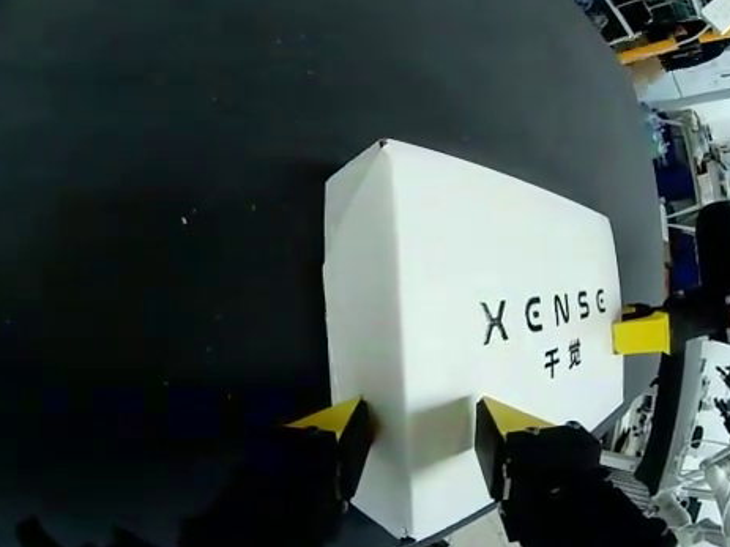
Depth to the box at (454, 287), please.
110 millimetres
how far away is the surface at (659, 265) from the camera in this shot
424 millimetres
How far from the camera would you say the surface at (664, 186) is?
2780 millimetres
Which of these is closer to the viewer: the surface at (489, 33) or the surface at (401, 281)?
the surface at (401, 281)
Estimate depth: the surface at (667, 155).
2749 millimetres
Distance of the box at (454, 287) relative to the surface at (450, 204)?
30 millimetres
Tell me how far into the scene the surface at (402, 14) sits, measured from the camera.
157 millimetres
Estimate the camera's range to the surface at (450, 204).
113 millimetres
